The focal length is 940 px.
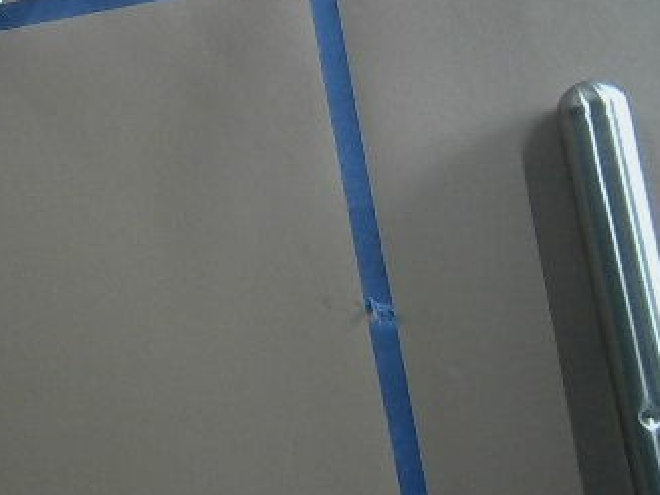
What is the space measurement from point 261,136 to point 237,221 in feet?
0.11

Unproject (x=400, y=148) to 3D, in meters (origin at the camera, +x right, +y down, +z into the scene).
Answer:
(0.026, -0.037, 0.348)

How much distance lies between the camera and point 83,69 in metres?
0.34

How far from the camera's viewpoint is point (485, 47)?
1.143 feet

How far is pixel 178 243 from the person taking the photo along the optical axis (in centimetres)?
34.5

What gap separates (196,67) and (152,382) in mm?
118

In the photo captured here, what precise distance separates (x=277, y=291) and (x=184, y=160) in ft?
0.20

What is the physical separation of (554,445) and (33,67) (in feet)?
0.78

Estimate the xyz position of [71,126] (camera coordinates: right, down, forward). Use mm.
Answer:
(-96, -45, 342)

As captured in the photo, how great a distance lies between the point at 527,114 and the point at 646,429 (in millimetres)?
118

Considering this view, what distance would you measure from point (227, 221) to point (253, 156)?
0.085 ft

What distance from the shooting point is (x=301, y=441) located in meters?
0.35

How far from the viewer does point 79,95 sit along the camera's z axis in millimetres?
341

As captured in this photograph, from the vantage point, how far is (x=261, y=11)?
1.127ft

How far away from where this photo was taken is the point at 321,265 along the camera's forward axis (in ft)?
1.14

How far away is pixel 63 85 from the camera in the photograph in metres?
0.34

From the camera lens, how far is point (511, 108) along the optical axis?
350mm

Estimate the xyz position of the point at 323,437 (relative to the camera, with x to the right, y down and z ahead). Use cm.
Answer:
(-0.2, 7.0, 35.1)
